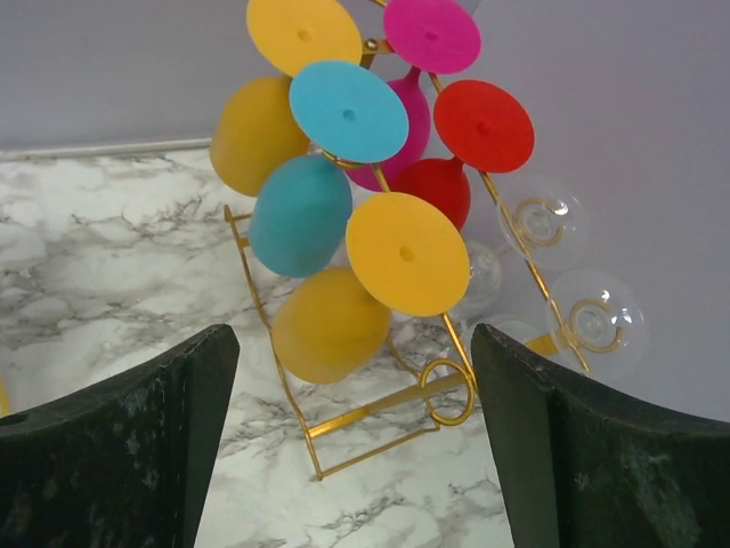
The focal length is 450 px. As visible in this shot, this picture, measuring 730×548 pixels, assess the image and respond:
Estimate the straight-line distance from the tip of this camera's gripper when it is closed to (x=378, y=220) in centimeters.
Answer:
10.7

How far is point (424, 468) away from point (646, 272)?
1.102 feet

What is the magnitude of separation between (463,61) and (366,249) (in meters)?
0.176

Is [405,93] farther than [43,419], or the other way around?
[405,93]

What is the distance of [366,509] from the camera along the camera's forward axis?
0.514 metres

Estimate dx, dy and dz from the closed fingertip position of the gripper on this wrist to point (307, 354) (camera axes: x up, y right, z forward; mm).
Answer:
(-37, -38, 176)

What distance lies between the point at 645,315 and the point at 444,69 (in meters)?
0.297

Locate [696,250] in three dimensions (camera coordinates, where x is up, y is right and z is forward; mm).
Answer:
(22, 271, 365)

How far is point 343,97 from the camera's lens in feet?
0.887

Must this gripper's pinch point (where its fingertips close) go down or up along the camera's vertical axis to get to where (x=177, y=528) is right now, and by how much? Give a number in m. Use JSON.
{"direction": "down", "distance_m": 0.039}

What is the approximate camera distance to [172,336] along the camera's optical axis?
51.8cm

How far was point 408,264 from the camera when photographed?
24.1 cm

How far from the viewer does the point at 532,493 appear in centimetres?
9.3

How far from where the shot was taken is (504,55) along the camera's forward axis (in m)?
0.519

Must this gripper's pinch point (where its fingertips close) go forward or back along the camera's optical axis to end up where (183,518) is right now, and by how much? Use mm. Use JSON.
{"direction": "back", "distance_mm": 43}

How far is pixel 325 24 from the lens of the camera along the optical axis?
28.8 centimetres

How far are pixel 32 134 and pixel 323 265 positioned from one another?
0.422 m

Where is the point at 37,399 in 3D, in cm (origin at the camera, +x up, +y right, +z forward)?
(-12.6, -34.4, 45.8)

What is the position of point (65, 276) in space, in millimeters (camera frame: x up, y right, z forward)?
(0, -346, 506)

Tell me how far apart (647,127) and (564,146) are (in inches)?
3.59

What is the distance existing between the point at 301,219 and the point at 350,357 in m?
0.106

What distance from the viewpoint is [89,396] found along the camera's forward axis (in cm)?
8.7

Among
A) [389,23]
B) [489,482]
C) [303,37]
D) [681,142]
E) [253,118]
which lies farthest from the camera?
[489,482]

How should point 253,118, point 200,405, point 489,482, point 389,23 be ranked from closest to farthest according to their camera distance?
point 200,405 < point 389,23 < point 253,118 < point 489,482

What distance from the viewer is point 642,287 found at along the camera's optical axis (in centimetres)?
41.6

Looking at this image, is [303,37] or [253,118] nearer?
[303,37]

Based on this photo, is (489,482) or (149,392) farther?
(489,482)
